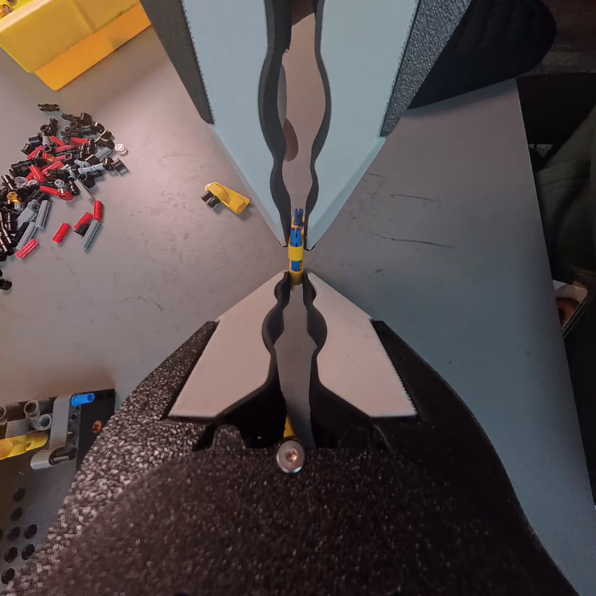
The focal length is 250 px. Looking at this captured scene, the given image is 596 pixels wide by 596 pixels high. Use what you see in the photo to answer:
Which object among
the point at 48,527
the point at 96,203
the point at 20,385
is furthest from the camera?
the point at 96,203

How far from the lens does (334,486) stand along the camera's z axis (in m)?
0.05

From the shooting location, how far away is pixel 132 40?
249mm

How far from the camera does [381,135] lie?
0.09 m

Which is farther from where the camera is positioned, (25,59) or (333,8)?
(25,59)

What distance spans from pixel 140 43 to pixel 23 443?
1.137 ft

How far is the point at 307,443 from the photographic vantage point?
0.487 ft

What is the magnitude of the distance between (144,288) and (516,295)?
0.26 m

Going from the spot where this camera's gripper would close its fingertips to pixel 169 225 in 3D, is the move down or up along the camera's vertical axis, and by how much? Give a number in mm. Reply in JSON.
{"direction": "up", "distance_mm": 41}

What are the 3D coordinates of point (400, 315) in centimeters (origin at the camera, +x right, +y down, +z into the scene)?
(6.8, 1.1, 16.6)

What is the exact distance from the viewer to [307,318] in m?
0.17

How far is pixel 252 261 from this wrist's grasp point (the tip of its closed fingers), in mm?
45

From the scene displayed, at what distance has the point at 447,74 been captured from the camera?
201 mm

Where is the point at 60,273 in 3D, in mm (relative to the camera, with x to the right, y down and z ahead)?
(-174, -18, 184)

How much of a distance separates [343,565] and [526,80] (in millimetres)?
460

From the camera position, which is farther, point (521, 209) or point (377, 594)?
point (521, 209)

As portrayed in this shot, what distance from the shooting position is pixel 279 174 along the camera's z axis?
0.359 feet

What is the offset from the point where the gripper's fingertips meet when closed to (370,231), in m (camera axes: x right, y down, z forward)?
(0.053, -0.035, 0.031)

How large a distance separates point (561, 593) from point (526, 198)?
22.8 centimetres

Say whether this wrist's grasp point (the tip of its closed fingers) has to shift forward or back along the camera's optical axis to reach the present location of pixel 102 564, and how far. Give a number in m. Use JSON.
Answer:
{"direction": "back", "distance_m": 0.114}

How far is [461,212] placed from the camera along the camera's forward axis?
0.18 meters

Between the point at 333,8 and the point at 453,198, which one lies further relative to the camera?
the point at 453,198

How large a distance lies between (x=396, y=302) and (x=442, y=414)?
112 millimetres

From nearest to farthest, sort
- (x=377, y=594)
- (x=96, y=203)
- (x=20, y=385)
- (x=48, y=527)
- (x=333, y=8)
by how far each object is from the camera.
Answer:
(x=377, y=594), (x=333, y=8), (x=48, y=527), (x=20, y=385), (x=96, y=203)

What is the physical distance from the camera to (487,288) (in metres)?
0.17

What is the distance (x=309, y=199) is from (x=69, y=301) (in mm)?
186

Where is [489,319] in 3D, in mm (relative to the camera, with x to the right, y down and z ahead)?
(125, 14, 163)
